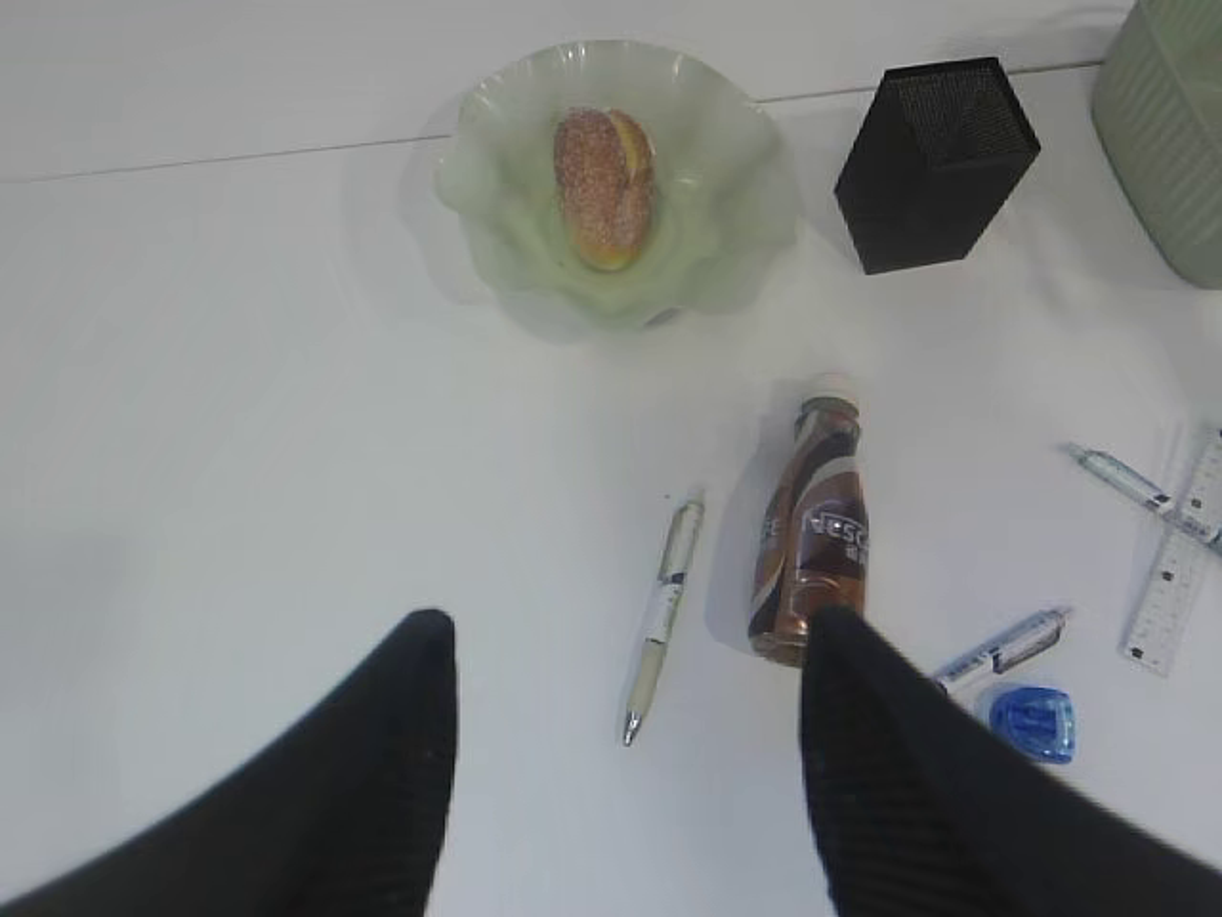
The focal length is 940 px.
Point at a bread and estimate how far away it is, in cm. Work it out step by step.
Location: (604, 153)
Edge pixels: (604, 111), (604, 270)
Size in the image = 270 − 111 = 159 px
Real size ≈ 9.7 cm
Distance = focal length × real size / size in the image = 940 × 9.7 / 159 = 57.3 cm
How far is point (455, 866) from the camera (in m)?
0.46
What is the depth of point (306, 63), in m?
0.66
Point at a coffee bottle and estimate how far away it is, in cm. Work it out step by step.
Location: (816, 526)
Edge pixels: (766, 514), (867, 527)
Size in the image = √((867 − 766)² + (527 − 514)²) = 102 px
Real size ≈ 5.2 cm
Distance = focal length × real size / size in the image = 940 × 5.2 / 102 = 47.9 cm
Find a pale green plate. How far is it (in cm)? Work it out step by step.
Location: (728, 186)
Edge pixels: (459, 125), (791, 242)
Size in the image = √((791 − 459)² + (242 − 125)²) = 352 px
Real size ≈ 21.9 cm
Distance = focal length × real size / size in the image = 940 × 21.9 / 352 = 58.5 cm
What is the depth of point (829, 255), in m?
0.62
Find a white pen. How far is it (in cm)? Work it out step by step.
Location: (684, 526)
Edge pixels: (626, 745), (694, 493)
Size in the image = √((694 − 626)² + (745 − 493)²) = 261 px
Real size ≈ 14.4 cm
Distance = focal length × real size / size in the image = 940 × 14.4 / 261 = 51.9 cm
